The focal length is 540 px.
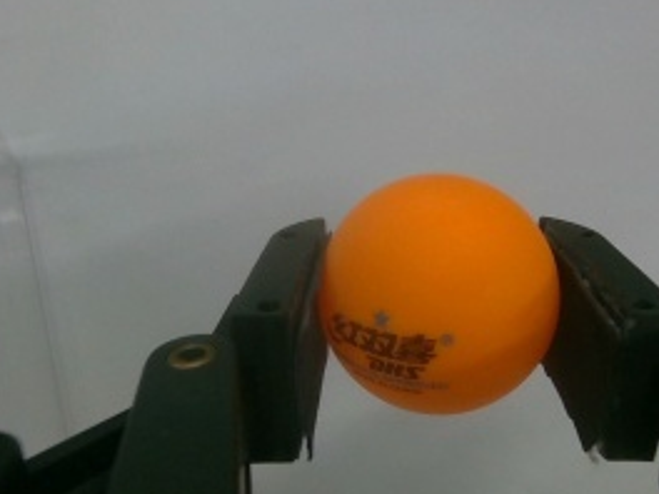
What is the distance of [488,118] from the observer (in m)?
0.257

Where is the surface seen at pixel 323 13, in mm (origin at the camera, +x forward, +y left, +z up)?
(278, 3, 121)

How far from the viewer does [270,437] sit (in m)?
0.075

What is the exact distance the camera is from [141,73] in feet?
0.783

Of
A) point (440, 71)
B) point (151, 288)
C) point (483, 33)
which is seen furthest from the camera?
point (483, 33)

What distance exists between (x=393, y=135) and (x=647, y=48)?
191 millimetres

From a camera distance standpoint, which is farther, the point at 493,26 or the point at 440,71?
the point at 493,26

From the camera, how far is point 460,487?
6.74 inches

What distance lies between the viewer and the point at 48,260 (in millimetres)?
192

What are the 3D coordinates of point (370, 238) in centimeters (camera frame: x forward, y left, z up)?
(7.4, -0.6, 0.1)

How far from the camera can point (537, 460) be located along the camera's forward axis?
179mm

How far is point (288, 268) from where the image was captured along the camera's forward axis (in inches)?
3.27

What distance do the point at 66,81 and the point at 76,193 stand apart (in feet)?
0.187

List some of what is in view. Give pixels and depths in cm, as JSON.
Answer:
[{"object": "ball", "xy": [438, 293], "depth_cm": 6.8}]

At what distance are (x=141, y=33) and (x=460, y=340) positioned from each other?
0.236m

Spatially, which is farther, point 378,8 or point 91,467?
point 378,8

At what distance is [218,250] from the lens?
20.2 cm

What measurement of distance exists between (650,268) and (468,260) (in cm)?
19.9
